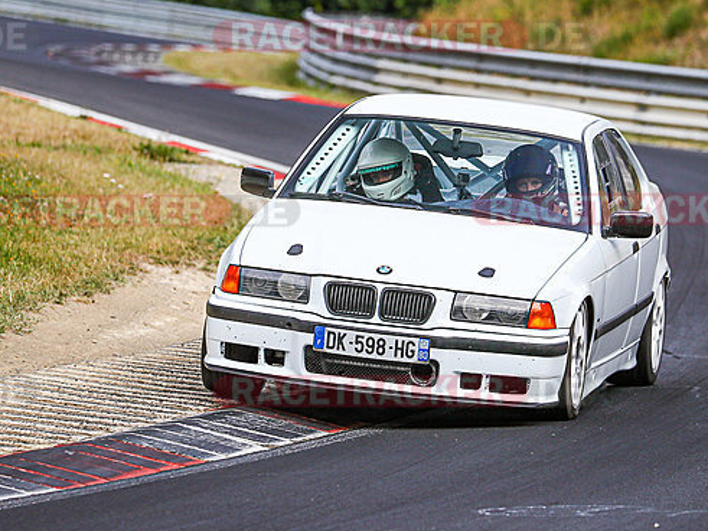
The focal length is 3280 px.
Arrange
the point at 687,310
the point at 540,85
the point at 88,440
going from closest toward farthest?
1. the point at 88,440
2. the point at 687,310
3. the point at 540,85

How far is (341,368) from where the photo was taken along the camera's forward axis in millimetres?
15841

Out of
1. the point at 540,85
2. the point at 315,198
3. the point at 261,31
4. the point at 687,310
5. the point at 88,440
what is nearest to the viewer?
the point at 88,440

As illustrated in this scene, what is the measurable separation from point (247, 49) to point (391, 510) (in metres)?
59.3

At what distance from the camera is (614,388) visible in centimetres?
1946

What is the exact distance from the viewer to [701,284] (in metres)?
27.0

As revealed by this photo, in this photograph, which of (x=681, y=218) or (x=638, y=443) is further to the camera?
(x=681, y=218)

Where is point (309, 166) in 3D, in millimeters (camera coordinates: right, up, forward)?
(-250, 553, 18377)

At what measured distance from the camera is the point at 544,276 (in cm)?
1615

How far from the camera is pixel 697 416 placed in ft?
57.8

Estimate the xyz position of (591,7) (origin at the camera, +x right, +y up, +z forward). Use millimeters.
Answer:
(4738, 5125, 65226)

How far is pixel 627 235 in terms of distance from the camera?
17.7m

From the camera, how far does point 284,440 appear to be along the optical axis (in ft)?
50.8

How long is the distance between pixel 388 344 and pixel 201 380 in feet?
8.22

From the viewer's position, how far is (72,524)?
12.4 meters

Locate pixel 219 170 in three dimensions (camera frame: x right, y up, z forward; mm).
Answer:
(-1379, 971, 33734)

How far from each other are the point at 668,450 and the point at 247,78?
4434cm

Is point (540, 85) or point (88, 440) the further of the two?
point (540, 85)

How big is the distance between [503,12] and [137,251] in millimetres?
43410

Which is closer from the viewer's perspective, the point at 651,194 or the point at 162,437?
the point at 162,437

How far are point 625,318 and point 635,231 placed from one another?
1.04 meters

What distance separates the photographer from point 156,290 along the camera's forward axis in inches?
907

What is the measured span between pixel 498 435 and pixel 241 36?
58.2m
